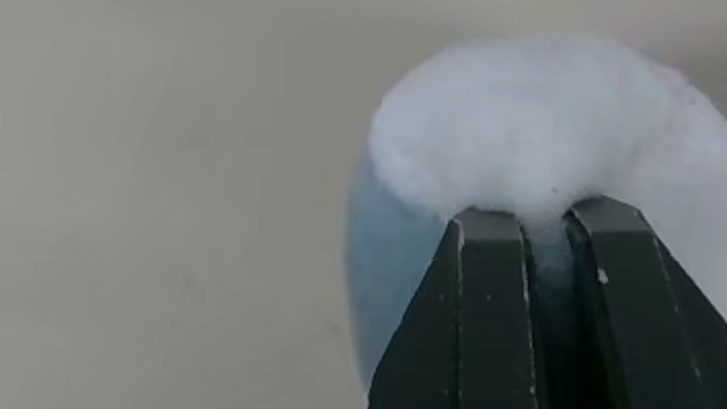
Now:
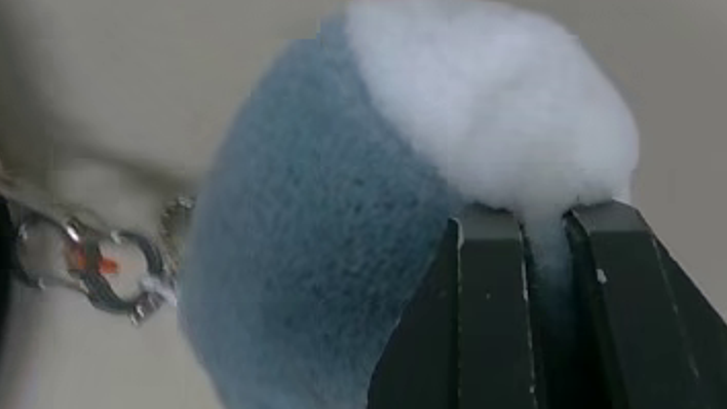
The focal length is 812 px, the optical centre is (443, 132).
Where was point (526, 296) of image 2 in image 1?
on the gripper
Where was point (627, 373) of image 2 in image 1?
on the gripper
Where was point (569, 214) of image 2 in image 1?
on the gripper
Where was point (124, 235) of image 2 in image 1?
out of view
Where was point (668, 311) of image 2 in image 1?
on the gripper
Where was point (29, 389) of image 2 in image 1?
out of view
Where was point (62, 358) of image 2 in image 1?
out of view
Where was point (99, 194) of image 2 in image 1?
out of view
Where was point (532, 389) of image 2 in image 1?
on the gripper
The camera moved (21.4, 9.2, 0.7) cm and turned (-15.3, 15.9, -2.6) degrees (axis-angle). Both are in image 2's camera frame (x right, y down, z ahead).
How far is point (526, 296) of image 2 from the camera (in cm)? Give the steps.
Match in image 1: it moves with the camera, so can't triangulate
Depth ≈ 7.3 cm
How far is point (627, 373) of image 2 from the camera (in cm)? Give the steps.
Match in image 1: it moves with the camera, so can't triangulate
Depth ≈ 6.6 cm
